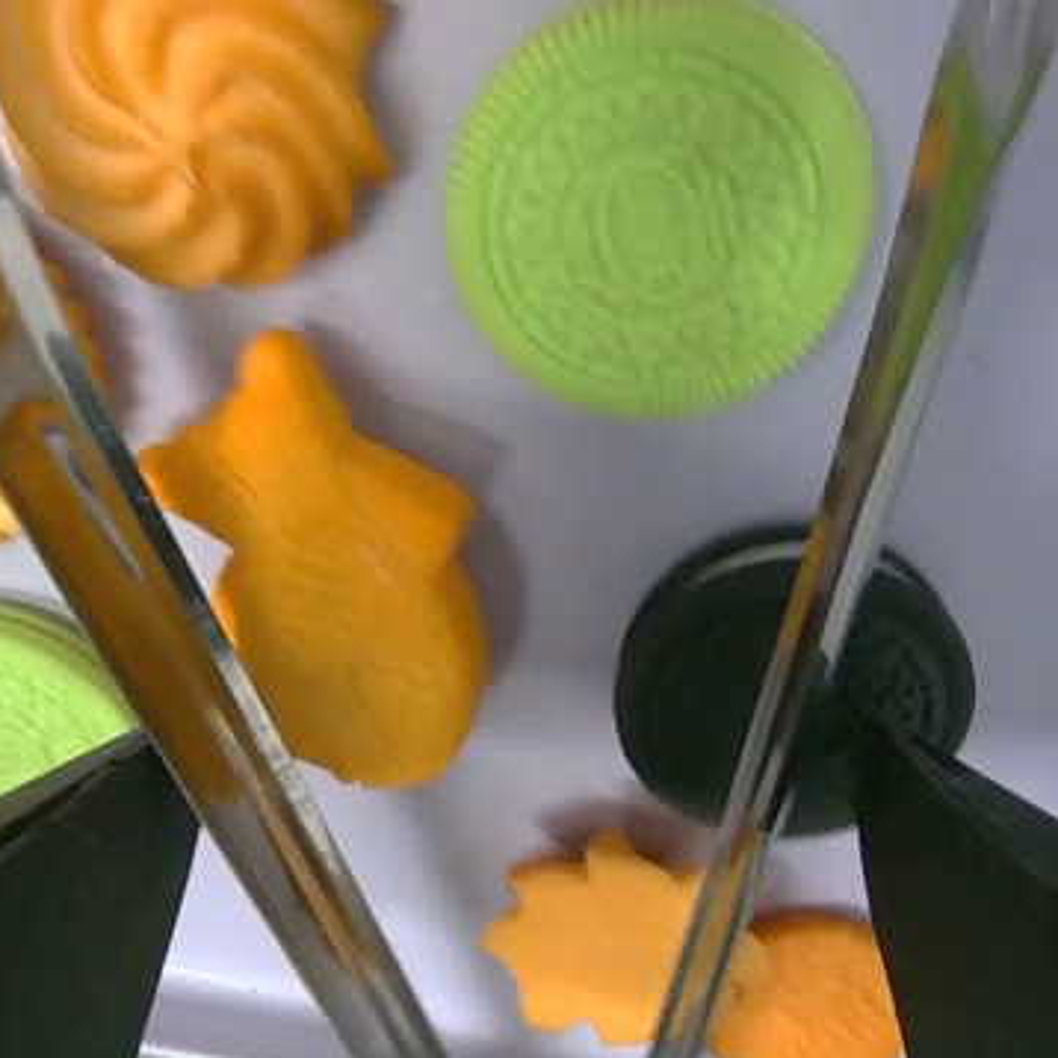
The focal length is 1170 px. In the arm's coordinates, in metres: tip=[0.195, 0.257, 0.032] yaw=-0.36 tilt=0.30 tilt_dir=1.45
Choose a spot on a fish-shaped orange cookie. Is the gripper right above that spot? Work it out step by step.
Fish-shaped orange cookie: at (335, 592)
Where the gripper would land: (534, 675)
Error right in the image ~ -0.022 m
Error up in the image ~ 0.023 m
Image right, in the arm's axes = (cos(yaw), sin(yaw)) = (cos(-0.36), sin(-0.36)) = (0.936, -0.352)
Image up, in the arm's axes = (-sin(yaw), cos(yaw)) = (0.352, 0.936)
Move = error right * image right + error up * image up = -0.022 * (0.936, -0.352) + 0.023 * (0.352, 0.936) = (-0.012, 0.029) m
New position = tip + move = (0.195, 0.257) + (-0.012, 0.029) = (0.183, 0.286) m
Distance to move = sqrt((-0.012)**2 + 0.029**2) = 0.031 m
Lined up (within 0.02 m)? 0.031 >= 0.02, so no
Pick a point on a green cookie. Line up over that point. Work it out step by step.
Green cookie: at (660, 196)
Where the gripper would land: (534, 675)
Error right in the image ~ 0.014 m
Error up in the image ~ 0.067 m
Image right, in the arm's axes = (cos(yaw), sin(yaw)) = (cos(-0.36), sin(-0.36)) = (0.936, -0.352)
Image up, in the arm's axes = (-sin(yaw), cos(yaw)) = (0.352, 0.936)
Move = error right * image right + error up * image up = 0.014 * (0.936, -0.352) + 0.067 * (0.352, 0.936) = (0.037, 0.058) m
New position = tip + move = (0.195, 0.257) + (0.037, 0.058) = (0.232, 0.315) m
Distance to move = sqrt(0.037**2 + 0.058**2) = 0.069 m
Lined up before the move (within 0.02 m)? 0.069 >= 0.02, so no
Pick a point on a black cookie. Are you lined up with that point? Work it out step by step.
Black cookie: at (734, 681)
Where the gripper would land: (534, 675)
Error right in the image ~ 0.026 m
Error up in the image ~ 0.010 m
Image right, in the arm's axes = (cos(yaw), sin(yaw)) = (cos(-0.36), sin(-0.36)) = (0.936, -0.352)
Image up, in the arm's axes = (-sin(yaw), cos(yaw)) = (0.352, 0.936)
Move = error right * image right + error up * image up = 0.026 * (0.936, -0.352) + 0.010 * (0.352, 0.936) = (0.028, 0.000) m
New position = tip + move = (0.195, 0.257) + (0.028, 0.000) = (0.223, 0.257) m
Distance to move = sqrt(0.028**2 + 0.000**2) = 0.028 m
Lined up (within 0.02 m)? 0.028 >= 0.02, so no
